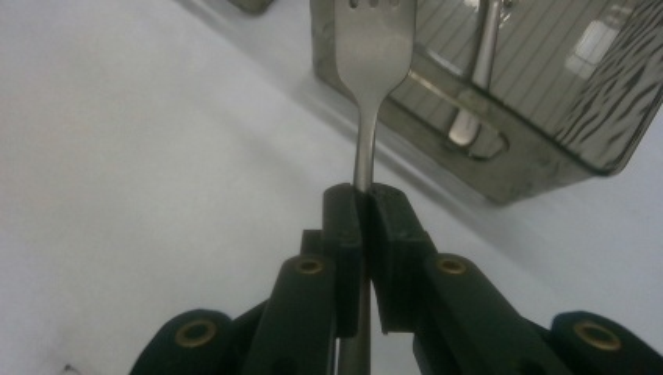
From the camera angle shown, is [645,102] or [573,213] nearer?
[645,102]

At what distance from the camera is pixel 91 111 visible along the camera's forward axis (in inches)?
8.20

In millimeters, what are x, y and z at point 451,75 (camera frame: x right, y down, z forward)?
(49, -46, 139)

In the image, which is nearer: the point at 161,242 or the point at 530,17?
the point at 161,242

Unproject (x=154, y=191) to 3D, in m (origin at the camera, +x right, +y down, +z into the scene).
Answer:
(-0.104, 0.002, 0.199)

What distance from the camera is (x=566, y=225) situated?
8.01 inches

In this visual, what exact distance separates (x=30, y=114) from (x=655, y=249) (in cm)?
38.7

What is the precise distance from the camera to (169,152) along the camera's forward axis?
0.20 m

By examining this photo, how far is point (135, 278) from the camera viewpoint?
0.19 metres

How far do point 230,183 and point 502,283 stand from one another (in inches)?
6.64

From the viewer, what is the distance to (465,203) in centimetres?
20.4

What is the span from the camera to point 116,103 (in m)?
0.21

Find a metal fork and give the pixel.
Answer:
(376, 47)

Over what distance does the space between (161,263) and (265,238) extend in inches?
2.31

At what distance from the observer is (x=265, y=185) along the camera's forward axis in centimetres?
20.2

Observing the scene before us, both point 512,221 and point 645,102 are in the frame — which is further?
point 512,221

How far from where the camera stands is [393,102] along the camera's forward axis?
184 mm

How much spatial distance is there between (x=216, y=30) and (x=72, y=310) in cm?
18.7
